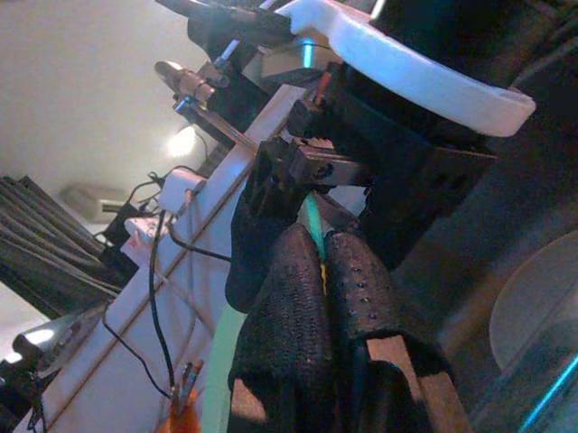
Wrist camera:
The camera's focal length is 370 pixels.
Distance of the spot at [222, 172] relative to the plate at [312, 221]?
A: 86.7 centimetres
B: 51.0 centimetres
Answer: B
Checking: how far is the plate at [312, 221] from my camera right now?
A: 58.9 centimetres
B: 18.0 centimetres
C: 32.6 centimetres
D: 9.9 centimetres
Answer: D
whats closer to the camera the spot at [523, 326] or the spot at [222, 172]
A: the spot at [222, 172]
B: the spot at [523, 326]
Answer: B
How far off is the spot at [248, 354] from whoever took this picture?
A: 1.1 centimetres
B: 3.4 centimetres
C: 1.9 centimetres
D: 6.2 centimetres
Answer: D
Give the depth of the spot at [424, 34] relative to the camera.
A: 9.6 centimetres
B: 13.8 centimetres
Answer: A
